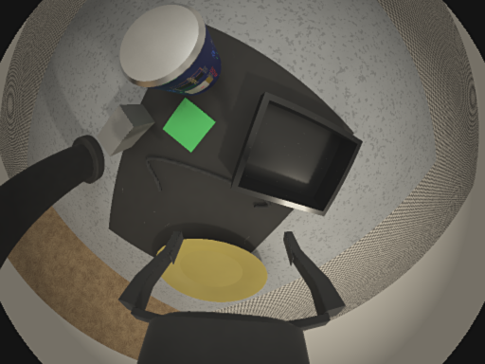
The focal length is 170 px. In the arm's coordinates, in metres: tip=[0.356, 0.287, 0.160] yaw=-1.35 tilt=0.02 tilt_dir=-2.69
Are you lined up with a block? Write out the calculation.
Block: pixel (124, 127)
Spot straight below the gripper: (235, 186)
Gap right in the image ~ -0.126 m
Gap up in the image ~ 0.101 m
Image right, in the arm's axes = (cos(yaw), sin(yaw)) = (cos(-1.35), sin(-1.35)) = (0.219, -0.976)
Image up, in the arm's axes = (-sin(yaw), cos(yaw)) = (0.976, 0.219)
Move = gap right * image right + gap up * image up = -0.126 * (0.219, -0.976) + 0.101 * (0.976, 0.219) = (0.071, 0.145) m
New position = tip + move = (0.356, 0.287) + (0.071, 0.145) = (0.427, 0.432) m
Distance to move = sqrt(0.071**2 + 0.145**2) = 0.161 m
Lined up (within 0.02 m)? 0.161 >= 0.02, so no
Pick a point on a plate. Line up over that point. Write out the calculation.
Plate: pixel (215, 271)
Spot straight below the gripper: (235, 186)
Gap right in the image ~ -0.050 m
Gap up in the image ~ -0.205 m
Image right, in the arm's axes = (cos(yaw), sin(yaw)) = (cos(-1.35), sin(-1.35)) = (0.219, -0.976)
Image up, in the arm's axes = (-sin(yaw), cos(yaw)) = (0.976, 0.219)
Move = gap right * image right + gap up * image up = -0.050 * (0.219, -0.976) + (-0.205) * (0.976, 0.219) = (-0.211, 0.004) m
New position = tip + move = (0.356, 0.287) + (-0.211, 0.004) = (0.145, 0.291) m
Distance to move = sqrt((-0.211)**2 + 0.004**2) = 0.211 m
Already lined up (within 0.02 m)? 0.211 >= 0.02, so no
